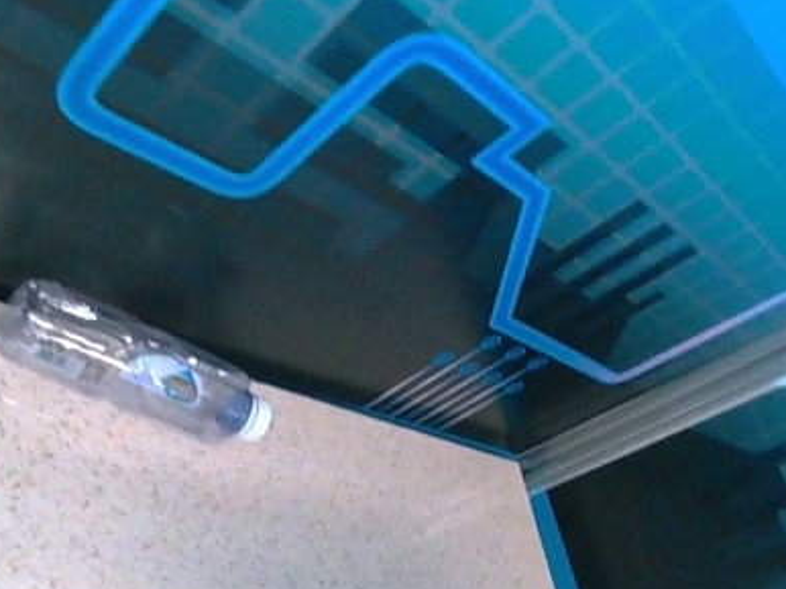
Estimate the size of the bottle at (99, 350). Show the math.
Physical size ~ 18.2 cm
Edge pixels: (7, 309), (267, 426)
Size in pixels = sqrt((267 - 7)**2 + (426 - 309)**2) = 285 px
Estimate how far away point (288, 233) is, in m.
0.50
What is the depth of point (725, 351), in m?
0.77
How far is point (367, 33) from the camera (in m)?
0.38
